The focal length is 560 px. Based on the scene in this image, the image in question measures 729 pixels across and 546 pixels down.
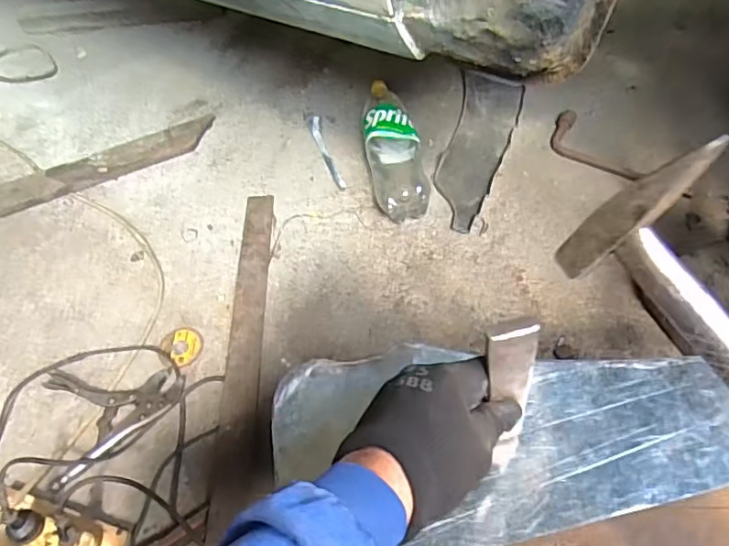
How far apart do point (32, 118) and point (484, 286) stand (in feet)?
3.517

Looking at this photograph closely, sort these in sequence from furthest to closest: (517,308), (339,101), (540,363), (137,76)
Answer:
(137,76)
(339,101)
(517,308)
(540,363)

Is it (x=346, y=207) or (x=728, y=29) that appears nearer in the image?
(x=346, y=207)

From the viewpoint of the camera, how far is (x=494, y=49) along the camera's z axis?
1.740 feet

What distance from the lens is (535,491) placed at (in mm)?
456

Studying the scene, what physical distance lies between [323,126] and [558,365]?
2.619 feet

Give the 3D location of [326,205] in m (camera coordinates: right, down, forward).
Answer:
(-0.071, -0.126, 1.044)

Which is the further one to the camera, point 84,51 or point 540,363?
point 84,51

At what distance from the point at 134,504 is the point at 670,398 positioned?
670 millimetres

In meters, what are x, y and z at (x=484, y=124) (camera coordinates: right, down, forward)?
(0.245, -0.303, 1.134)

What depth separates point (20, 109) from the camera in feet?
4.209

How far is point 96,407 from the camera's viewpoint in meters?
0.841

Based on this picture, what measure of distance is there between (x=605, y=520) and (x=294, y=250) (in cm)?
67.2

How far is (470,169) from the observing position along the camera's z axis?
105.5cm

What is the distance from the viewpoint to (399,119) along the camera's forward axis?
1052 millimetres

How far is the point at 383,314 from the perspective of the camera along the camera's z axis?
0.906 m

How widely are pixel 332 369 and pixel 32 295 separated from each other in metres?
0.717

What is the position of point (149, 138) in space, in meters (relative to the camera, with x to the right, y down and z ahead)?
(-0.450, -0.281, 1.167)

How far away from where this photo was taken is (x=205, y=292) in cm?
95.3

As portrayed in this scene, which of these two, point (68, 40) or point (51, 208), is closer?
point (51, 208)

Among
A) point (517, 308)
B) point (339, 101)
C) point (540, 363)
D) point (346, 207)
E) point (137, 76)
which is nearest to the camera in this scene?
point (540, 363)

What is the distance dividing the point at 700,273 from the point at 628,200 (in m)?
0.628

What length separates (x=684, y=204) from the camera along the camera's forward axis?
0.992 metres
